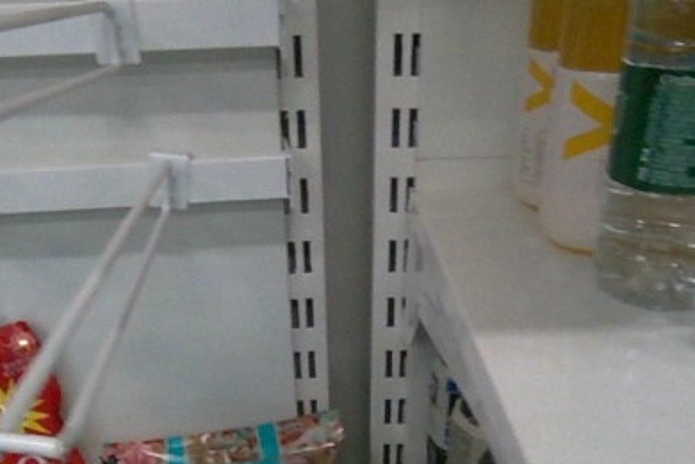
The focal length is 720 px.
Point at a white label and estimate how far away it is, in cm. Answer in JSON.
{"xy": [578, 143], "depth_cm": 38.4}
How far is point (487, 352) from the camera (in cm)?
33.0
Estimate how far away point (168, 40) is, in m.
0.42
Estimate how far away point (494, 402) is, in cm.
30.4
